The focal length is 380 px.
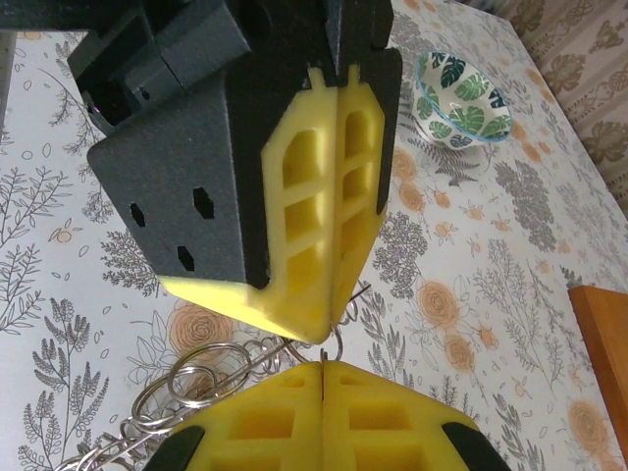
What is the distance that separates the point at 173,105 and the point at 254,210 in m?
0.021

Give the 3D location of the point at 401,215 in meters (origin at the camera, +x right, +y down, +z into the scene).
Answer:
(0.079, -0.018, 0.355)

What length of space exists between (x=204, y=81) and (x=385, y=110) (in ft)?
0.145

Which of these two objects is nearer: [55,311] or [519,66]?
[55,311]

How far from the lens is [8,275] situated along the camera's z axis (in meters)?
0.210

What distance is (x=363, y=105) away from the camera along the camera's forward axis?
79mm

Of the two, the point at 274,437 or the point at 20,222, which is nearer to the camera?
the point at 274,437

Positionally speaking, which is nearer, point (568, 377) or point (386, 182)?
point (386, 182)

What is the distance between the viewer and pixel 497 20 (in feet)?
2.230

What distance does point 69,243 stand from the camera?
229 millimetres

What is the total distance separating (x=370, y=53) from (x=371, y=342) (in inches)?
9.38

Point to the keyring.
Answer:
(197,383)

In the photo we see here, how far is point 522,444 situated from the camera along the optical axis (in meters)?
0.296

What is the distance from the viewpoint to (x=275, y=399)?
0.072 metres

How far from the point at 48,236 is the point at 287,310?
0.214 meters

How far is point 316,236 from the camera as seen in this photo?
3.11 inches

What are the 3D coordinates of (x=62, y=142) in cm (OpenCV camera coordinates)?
(-17.2, -6.2, 25.5)

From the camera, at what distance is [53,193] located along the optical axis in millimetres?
238
